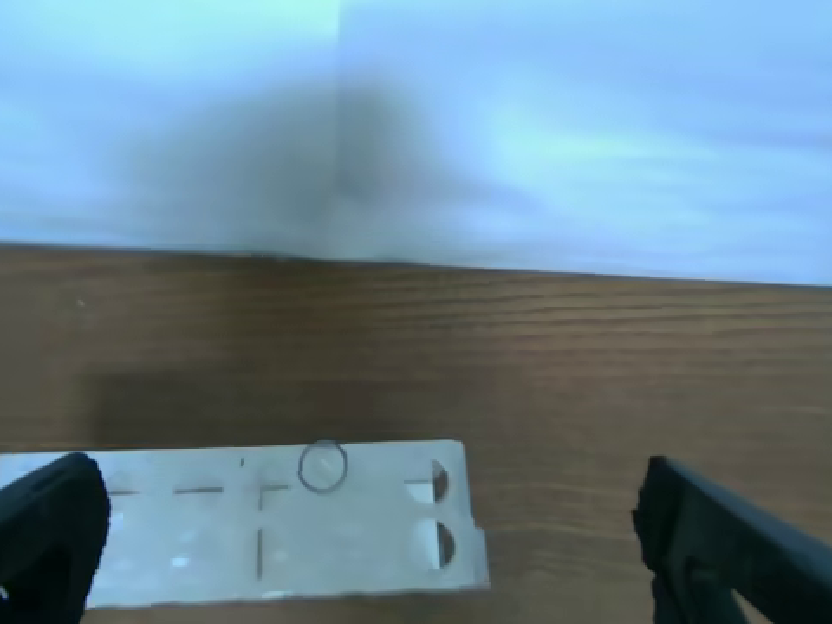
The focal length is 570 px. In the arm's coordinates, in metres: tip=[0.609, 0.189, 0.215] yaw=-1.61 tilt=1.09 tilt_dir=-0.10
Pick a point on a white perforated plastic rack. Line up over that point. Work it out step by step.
White perforated plastic rack: at (252, 519)
Spot straight below the gripper: (356, 556)
Error right in the picture ~ -0.041 m
Error up in the picture ~ 0.011 m
Picture right, in the arm's axes = (cos(yaw), sin(yaw)) = (cos(-1.61), sin(-1.61)) = (-0.039, -0.999)
Picture up, in the arm's axes = (-sin(yaw), cos(yaw)) = (0.999, -0.039)
Move = error right * picture right + error up * picture up = -0.041 * (-0.039, -0.999) + 0.011 * (0.999, -0.039) = (0.013, 0.041) m
Goal = tip + move = (0.609, 0.189) + (0.013, 0.041) = (0.622, 0.230) m
Length of the move = sqrt(0.013**2 + 0.041**2) = 0.043 m
Lined up to begin with (within 0.02 m)? 0.043 >= 0.02, so no
